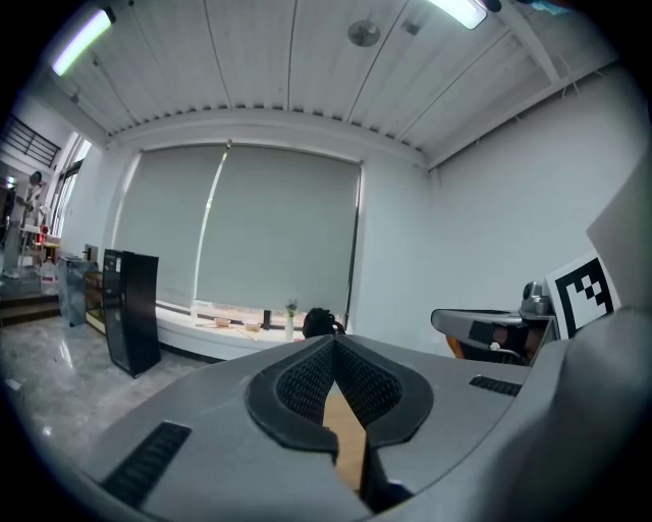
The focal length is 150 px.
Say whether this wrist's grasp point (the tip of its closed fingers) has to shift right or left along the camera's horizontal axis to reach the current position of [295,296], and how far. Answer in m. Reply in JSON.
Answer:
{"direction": "left", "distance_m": 0.389}

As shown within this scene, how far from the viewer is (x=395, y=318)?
1.613 metres

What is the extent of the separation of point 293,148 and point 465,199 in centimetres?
213.3

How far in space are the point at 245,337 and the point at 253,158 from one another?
78.71 inches

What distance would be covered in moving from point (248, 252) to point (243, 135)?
143.8 centimetres

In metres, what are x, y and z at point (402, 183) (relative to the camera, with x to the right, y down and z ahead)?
(0.899, -0.966, 1.735)

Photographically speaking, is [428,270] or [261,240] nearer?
[261,240]

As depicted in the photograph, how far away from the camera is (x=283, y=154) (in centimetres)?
163.8

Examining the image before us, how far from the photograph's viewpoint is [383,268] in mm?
1606

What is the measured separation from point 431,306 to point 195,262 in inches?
112.61

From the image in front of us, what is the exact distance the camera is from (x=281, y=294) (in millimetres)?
1574

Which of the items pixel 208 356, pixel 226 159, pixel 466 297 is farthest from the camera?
pixel 226 159

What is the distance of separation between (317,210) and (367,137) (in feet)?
3.657

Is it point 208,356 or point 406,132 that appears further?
point 406,132

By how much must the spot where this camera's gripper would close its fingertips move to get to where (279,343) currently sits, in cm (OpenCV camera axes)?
(-50.7, 75.3, 123.0)

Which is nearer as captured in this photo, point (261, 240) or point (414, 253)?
point (261, 240)

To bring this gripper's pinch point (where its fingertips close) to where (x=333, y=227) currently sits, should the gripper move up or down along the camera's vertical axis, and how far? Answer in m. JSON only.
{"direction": "up", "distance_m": 0.412}

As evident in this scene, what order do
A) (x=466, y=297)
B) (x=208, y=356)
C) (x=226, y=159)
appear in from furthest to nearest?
(x=226, y=159)
(x=466, y=297)
(x=208, y=356)

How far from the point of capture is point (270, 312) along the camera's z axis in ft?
5.177

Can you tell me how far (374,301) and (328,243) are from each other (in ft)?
2.629

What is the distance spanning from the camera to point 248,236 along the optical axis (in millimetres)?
1523

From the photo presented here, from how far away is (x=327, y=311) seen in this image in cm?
147.6

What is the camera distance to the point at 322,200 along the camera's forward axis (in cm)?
171.5

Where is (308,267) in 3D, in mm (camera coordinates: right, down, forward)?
(-252, 88, 1648)

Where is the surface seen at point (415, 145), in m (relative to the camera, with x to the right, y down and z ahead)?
(1.142, -1.565, 1.678)

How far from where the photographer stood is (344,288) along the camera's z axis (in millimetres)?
1727

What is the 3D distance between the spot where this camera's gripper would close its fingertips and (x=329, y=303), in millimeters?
1629
